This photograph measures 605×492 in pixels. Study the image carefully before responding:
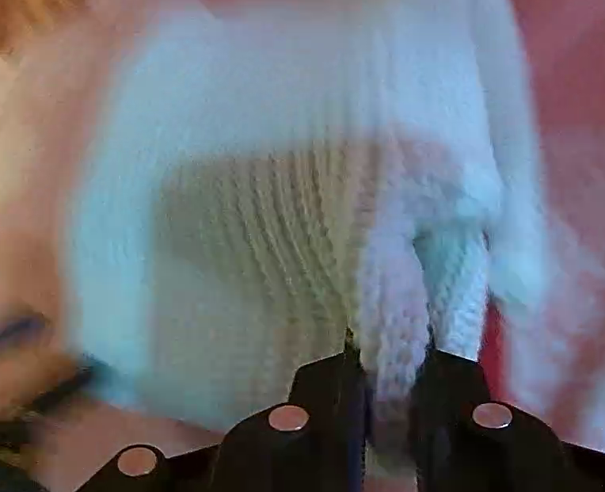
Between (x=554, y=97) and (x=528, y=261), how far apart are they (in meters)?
0.09

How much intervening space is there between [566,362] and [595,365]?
0.040ft

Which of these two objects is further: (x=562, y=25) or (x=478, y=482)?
(x=562, y=25)

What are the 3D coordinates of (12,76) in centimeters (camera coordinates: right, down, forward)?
(-46.5, -24.1, 63.0)

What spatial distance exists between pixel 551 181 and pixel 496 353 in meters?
0.09

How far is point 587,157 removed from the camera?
0.647 ft

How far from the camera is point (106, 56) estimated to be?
18.64 inches

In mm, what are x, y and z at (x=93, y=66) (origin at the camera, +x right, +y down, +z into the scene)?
(-239, -188, 479)

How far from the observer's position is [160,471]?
7.3 centimetres

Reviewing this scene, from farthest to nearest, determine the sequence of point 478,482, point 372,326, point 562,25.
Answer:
point 562,25 > point 372,326 > point 478,482

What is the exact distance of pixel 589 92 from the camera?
0.21 meters

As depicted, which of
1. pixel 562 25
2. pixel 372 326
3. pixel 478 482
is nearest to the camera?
pixel 478 482

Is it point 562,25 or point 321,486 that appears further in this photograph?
point 562,25

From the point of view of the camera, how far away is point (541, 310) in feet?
0.61

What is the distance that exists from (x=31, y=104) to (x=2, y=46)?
262 millimetres

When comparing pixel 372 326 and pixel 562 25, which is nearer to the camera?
pixel 372 326

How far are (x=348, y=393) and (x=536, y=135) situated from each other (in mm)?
183

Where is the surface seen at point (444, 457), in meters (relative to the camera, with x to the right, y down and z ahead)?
(0.022, 0.036, 0.075)

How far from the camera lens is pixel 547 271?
190 millimetres

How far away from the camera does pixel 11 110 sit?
0.56 metres

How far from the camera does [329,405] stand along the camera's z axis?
0.09m

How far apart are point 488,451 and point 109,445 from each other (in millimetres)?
262

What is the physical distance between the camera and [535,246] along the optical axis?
0.639 ft
